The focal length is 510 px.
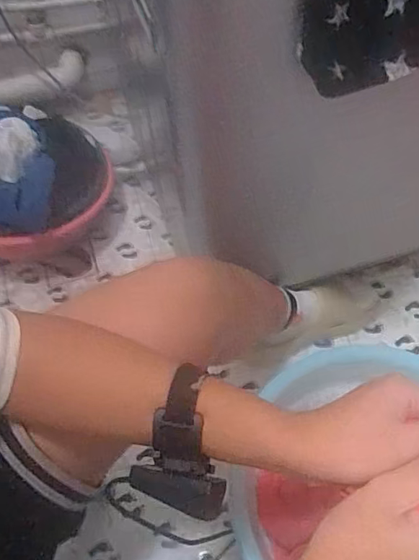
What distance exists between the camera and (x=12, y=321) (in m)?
0.378

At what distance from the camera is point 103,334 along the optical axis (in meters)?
0.397

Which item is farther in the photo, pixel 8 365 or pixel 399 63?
pixel 399 63

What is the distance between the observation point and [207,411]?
354 mm

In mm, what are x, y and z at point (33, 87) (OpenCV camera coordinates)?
(-412, -449, 1209)

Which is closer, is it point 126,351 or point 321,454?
point 321,454

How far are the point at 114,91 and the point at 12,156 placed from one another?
1.626 feet

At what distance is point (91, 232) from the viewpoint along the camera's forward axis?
1.090 metres

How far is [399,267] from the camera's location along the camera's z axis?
0.993 m

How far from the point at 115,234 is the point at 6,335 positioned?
72.2 centimetres

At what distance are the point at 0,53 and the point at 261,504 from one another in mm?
1076

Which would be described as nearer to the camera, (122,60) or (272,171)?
(272,171)

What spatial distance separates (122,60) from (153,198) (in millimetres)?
339

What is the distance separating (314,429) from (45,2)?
3.550ft

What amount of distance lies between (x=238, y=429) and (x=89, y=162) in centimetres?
71.9

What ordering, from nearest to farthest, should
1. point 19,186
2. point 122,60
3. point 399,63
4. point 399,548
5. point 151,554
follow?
point 399,548 → point 399,63 → point 151,554 → point 19,186 → point 122,60

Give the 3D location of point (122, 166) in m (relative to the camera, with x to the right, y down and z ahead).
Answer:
(-0.189, -0.247, 1.118)

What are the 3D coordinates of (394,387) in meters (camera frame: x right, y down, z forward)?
(0.129, 0.075, 0.350)

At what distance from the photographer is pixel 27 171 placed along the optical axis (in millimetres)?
870

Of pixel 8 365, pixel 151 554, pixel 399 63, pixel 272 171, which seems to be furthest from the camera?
pixel 272 171

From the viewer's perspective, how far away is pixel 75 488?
455 mm

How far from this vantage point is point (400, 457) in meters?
0.322

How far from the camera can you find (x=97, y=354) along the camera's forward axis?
0.394 metres
